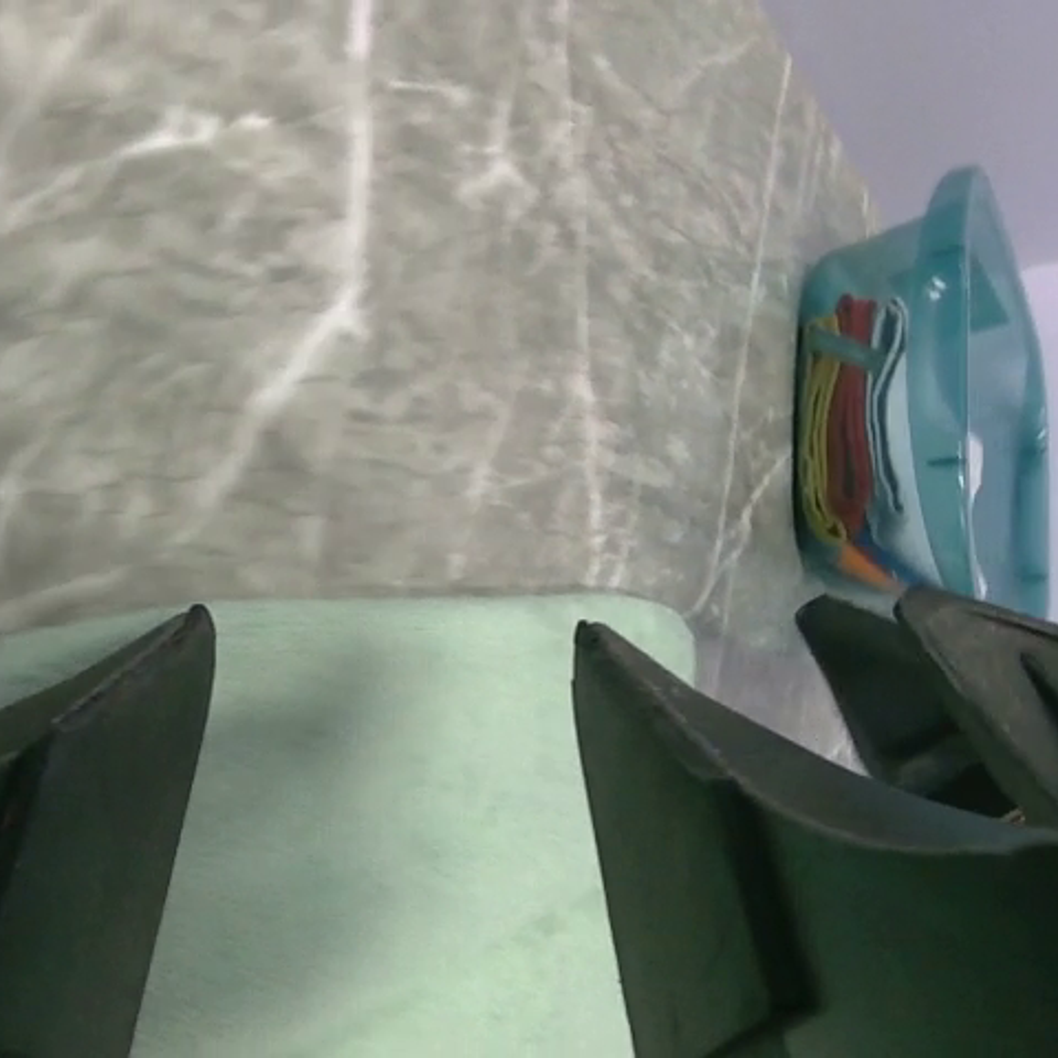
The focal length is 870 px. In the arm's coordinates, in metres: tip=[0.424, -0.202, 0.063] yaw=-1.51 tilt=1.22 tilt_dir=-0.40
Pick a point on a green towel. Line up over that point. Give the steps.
Green towel: at (386, 893)
Going straight down, the gripper lands at: (211, 634)
Gap right in the image ~ 0.058 m
Gap up in the image ~ -0.065 m
Image right, in the arm's axes = (cos(yaw), sin(yaw)) = (cos(-1.51), sin(-1.51)) = (0.061, -0.998)
Image up, in the arm's axes = (-sin(yaw), cos(yaw)) = (0.998, 0.061)
Move = gap right * image right + gap up * image up = 0.058 * (0.061, -0.998) + (-0.065) * (0.998, 0.061) = (-0.061, -0.062) m
Target = tip + move = (0.424, -0.202) + (-0.061, -0.062) = (0.363, -0.264) m
Distance to move = sqrt((-0.061)**2 + (-0.062)**2) = 0.087 m
Lined up to begin with (within 0.02 m)? 0.087 >= 0.02, so no
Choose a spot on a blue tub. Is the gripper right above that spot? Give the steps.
Blue tub: at (920, 375)
Going straight down, the gripper lands at: (211, 634)
Gap right in the image ~ 0.329 m
Gap up in the image ~ 0.122 m
Image right, in the arm's axes = (cos(yaw), sin(yaw)) = (cos(-1.51), sin(-1.51)) = (0.061, -0.998)
Image up, in the arm's axes = (-sin(yaw), cos(yaw)) = (0.998, 0.061)
Move = gap right * image right + gap up * image up = 0.329 * (0.061, -0.998) + 0.122 * (0.998, 0.061) = (0.142, -0.321) m
Target = tip + move = (0.424, -0.202) + (0.142, -0.321) = (0.566, -0.523) m
Distance to move = sqrt(0.142**2 + (-0.321)**2) = 0.351 m
Lined up (within 0.02 m)? 0.351 >= 0.02, so no
